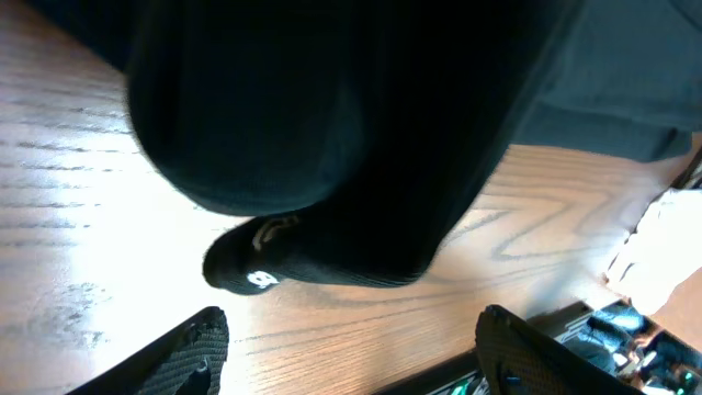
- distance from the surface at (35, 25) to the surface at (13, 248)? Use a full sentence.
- A straight line from the surface at (35, 25) to the surface at (13, 248) would be 0.074 m long.
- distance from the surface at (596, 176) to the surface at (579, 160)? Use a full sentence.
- A straight line from the surface at (596, 176) to the surface at (579, 160) would be 0.054 m long.
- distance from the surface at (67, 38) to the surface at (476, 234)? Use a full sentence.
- A straight line from the surface at (67, 38) to the surface at (476, 234) would be 0.263 m long.
